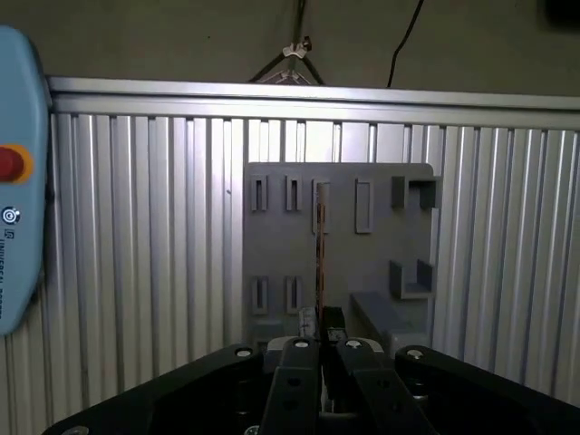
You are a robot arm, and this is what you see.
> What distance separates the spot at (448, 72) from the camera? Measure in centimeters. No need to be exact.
116 cm
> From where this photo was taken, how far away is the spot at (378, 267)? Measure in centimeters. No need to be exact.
40 cm
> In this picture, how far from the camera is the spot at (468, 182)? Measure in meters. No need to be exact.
0.40 m
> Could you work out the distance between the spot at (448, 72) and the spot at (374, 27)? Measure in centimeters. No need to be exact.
28 cm
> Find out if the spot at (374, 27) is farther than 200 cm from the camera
no
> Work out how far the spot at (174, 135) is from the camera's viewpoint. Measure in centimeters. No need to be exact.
38 cm
